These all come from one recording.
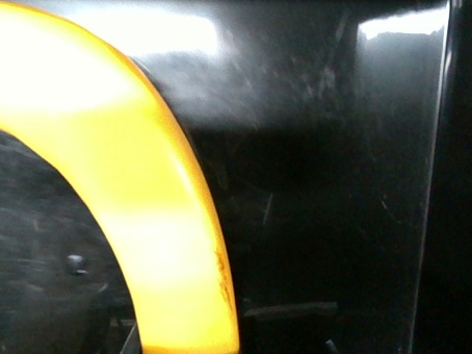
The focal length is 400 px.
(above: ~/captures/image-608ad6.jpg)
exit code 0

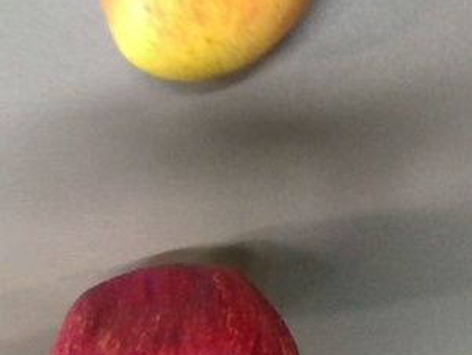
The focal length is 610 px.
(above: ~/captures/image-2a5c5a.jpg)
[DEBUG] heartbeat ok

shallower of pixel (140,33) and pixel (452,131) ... pixel (140,33)
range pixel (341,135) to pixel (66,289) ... 3.8 in
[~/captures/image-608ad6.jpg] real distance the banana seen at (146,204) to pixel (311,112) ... 3.2 in
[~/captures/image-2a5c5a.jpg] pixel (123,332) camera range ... 5.1 in
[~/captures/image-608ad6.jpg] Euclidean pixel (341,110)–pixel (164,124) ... 3.2 in
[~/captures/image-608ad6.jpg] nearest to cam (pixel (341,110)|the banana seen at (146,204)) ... the banana seen at (146,204)
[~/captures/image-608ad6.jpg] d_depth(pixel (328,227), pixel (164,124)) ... 2.6 in
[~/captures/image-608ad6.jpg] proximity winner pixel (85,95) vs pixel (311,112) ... pixel (85,95)
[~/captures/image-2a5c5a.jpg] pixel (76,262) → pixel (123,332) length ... 2.6 in
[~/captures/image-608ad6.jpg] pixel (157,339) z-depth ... 4.5 in
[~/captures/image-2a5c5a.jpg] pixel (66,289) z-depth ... 7.5 in
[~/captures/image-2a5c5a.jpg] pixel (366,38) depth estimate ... 6.6 in
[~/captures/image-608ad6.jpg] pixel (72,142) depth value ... 3.9 in
